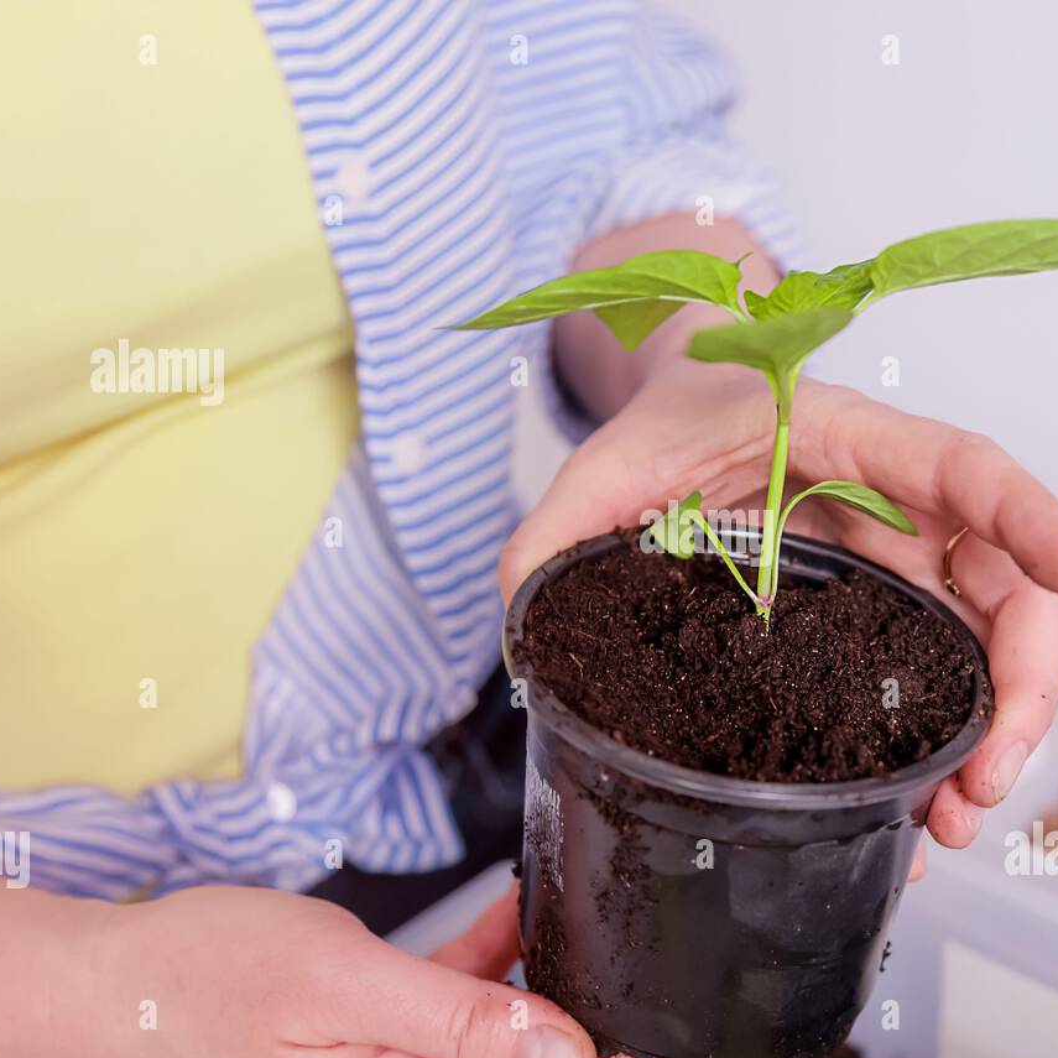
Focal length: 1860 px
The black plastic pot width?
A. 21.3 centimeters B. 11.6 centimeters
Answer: B.
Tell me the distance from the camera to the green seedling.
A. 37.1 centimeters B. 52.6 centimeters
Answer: A.
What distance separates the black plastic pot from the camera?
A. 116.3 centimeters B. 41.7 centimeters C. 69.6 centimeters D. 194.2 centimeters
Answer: B.
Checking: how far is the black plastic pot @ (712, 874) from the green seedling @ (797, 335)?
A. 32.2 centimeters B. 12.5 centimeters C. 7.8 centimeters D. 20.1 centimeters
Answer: B.
